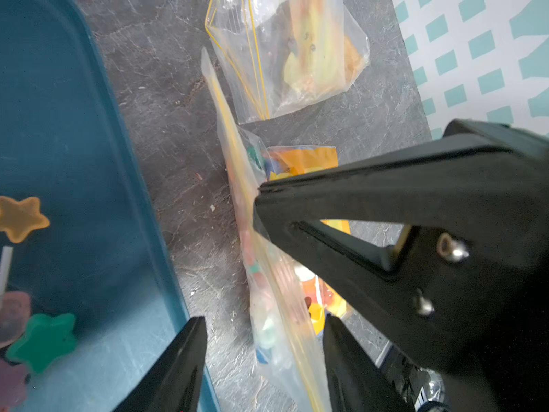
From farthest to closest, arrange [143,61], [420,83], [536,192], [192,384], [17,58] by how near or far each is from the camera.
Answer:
[420,83] → [143,61] → [17,58] → [192,384] → [536,192]

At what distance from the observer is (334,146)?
0.275 metres

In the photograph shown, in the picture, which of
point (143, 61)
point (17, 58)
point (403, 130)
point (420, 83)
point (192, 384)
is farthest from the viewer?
point (420, 83)

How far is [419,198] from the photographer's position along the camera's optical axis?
6.8 cm

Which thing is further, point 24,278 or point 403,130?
point 403,130

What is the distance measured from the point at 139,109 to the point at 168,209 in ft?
0.219

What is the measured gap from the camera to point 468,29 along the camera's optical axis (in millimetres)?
405

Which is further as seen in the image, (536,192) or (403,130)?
(403,130)

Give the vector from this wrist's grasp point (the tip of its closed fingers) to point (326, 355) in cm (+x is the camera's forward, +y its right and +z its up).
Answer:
(-0.2, 2.6, -0.8)

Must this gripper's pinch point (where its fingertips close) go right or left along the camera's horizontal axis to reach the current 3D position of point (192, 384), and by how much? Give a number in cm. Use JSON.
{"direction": "left", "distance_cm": 2.6}

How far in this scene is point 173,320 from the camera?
0.149m

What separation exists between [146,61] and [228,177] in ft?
0.313

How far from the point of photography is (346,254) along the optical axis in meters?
0.091

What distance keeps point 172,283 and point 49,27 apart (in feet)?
0.515

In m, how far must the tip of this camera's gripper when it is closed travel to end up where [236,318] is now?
0.093

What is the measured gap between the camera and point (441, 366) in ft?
0.269

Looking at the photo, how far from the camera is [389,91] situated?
378mm

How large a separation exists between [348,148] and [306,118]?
0.244 ft

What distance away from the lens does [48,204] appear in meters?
0.115

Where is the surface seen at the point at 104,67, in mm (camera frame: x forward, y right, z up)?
(139, -109, 83)

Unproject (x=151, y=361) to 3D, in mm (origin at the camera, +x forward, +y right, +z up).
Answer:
(139, -76, -89)

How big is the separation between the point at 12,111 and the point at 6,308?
0.090 meters

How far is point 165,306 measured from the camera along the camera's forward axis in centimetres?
14.7

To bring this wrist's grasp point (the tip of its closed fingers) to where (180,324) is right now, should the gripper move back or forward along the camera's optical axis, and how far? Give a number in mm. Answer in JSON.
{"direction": "forward", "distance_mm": 53}

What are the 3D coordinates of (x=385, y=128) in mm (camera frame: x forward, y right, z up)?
(355, 166, 110)

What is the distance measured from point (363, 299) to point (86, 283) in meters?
0.141

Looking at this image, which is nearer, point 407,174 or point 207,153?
point 407,174
